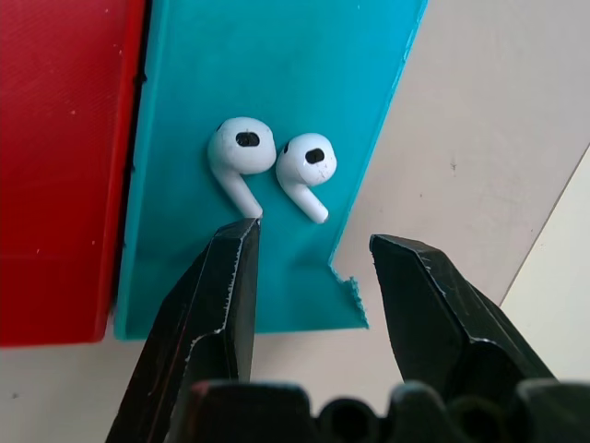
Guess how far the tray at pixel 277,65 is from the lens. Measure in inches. The camera is 4 inches from the tray at pixel 277,65.
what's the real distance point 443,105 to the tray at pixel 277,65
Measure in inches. About 3 inches apart.
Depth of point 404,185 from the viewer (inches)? 6 inches or so.
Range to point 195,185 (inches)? Looks like 4 inches.
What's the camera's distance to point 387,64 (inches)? I'd say 4 inches.
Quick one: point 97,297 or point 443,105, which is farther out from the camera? That would be point 443,105.
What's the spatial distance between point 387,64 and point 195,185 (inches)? Approximately 3 inches.
